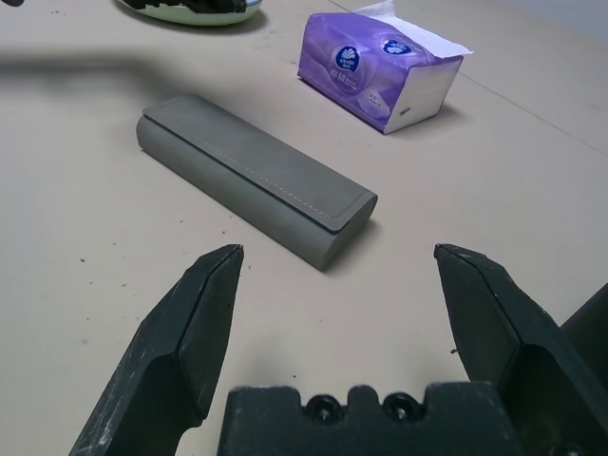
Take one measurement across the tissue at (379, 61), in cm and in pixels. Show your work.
True span ≈ 14.7 cm
Edge pixels: (311, 17), (442, 101)
Apparent span = √((442 − 311)² + (101 − 17)²) = 156 px
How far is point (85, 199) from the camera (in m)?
0.209
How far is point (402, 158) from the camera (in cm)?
31.0
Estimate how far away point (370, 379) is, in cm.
16.6
